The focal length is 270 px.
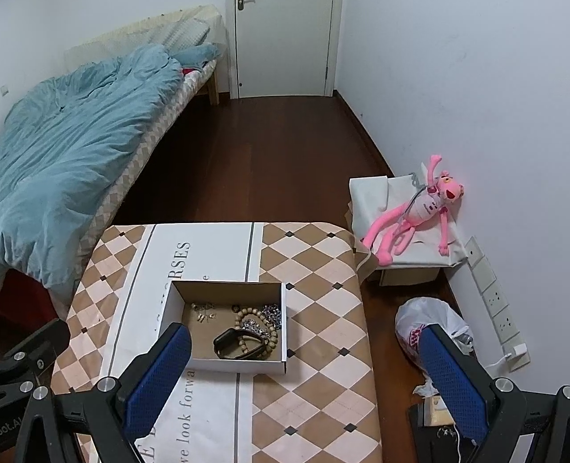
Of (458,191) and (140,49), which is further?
(140,49)

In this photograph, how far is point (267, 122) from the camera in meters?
1.893

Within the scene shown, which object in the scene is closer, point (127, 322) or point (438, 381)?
point (438, 381)

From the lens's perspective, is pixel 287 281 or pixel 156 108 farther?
pixel 156 108

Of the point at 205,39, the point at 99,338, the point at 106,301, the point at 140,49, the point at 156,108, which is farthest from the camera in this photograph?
the point at 205,39

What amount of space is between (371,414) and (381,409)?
0.468 m

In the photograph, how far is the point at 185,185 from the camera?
1.397 metres

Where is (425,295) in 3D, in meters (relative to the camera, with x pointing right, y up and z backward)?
(0.525, -0.238, -0.913)

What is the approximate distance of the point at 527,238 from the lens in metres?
0.488

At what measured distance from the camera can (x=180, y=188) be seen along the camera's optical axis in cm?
137.8

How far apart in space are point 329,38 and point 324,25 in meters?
0.133

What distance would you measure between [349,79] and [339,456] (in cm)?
219.5

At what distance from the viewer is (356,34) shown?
4.957 feet

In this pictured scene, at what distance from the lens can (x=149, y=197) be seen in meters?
1.331

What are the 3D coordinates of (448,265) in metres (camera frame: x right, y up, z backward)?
(0.546, -0.107, -0.797)

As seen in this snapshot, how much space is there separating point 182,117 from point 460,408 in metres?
2.400

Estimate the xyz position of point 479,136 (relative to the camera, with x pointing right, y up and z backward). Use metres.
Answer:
(0.577, 0.300, -0.635)

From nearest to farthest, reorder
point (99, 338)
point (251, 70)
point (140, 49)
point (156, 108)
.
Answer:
point (99, 338) → point (156, 108) → point (140, 49) → point (251, 70)

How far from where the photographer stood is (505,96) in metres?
0.489

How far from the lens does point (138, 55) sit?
1.331m

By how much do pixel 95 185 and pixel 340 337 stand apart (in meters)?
0.668

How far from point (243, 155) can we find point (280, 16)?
131.8cm

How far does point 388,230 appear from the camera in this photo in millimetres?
873
